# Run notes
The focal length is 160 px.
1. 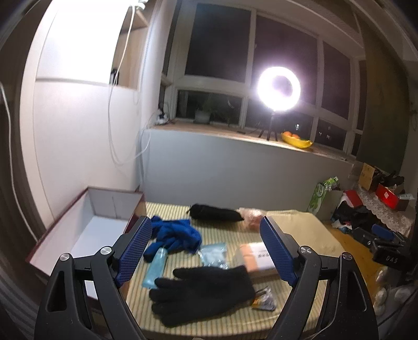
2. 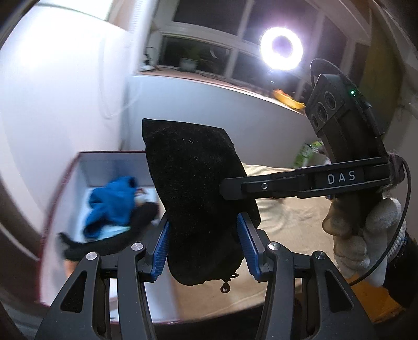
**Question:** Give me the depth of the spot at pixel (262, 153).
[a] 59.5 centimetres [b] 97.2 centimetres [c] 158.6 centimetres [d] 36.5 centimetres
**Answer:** [b]

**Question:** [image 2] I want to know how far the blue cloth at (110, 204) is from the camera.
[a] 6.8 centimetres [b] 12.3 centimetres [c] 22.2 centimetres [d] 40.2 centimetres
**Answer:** [c]

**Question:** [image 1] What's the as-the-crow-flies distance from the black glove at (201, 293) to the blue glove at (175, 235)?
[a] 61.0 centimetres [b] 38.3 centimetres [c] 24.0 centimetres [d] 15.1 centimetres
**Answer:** [d]

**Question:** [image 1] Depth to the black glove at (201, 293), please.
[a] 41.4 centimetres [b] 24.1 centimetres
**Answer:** [b]

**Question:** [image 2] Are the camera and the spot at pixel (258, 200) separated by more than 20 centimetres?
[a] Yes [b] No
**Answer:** [a]

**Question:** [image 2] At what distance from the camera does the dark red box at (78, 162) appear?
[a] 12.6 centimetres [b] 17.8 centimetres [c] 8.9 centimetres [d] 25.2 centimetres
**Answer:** [d]

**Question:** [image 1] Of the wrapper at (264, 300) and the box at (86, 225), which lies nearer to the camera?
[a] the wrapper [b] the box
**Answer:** [a]

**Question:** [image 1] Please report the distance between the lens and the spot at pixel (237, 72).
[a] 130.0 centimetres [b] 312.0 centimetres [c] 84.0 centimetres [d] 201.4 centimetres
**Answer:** [a]

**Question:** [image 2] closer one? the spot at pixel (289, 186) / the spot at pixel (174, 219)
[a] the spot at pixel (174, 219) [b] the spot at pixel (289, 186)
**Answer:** [b]

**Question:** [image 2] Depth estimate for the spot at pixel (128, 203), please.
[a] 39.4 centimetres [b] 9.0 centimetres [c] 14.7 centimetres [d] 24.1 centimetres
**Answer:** [d]

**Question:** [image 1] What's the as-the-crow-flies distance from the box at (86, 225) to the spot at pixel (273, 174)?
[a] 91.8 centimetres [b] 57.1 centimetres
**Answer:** [a]

